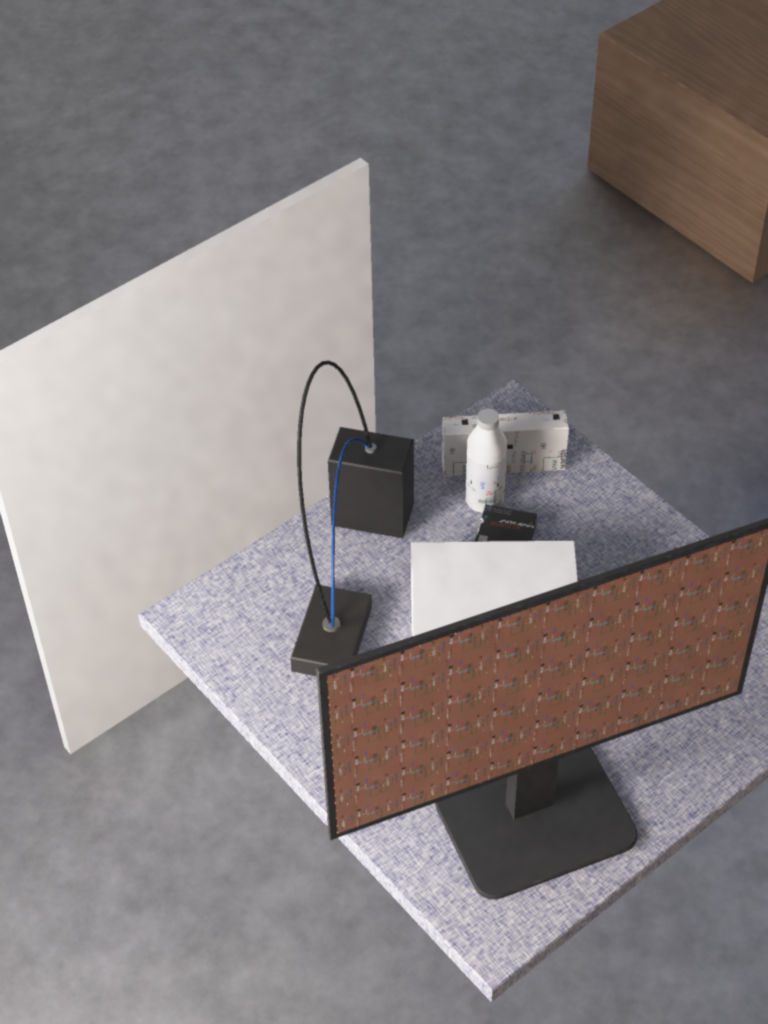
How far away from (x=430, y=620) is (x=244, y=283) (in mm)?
706

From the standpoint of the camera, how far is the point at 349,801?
2067 millimetres

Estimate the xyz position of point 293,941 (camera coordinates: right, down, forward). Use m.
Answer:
(-0.151, 0.717, 3.023)

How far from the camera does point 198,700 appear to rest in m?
3.341

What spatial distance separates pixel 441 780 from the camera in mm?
2113

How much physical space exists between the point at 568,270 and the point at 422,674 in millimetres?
2297

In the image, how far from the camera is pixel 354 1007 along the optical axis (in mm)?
2946

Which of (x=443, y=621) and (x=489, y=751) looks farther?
(x=443, y=621)

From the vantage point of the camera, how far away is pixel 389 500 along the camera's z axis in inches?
99.40

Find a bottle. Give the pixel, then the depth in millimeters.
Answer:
[486, 462], 2531 millimeters

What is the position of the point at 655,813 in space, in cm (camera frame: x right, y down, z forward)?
(34.3, 38.1, 228.7)

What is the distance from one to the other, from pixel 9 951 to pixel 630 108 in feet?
7.463

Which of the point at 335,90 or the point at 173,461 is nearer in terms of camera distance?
the point at 173,461

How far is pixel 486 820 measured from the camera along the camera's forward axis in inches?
89.48

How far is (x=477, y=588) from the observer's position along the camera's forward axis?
2417mm

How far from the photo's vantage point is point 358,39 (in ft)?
15.300

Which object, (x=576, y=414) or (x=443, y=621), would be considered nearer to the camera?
(x=443, y=621)

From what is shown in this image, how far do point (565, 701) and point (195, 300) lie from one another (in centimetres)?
98.7
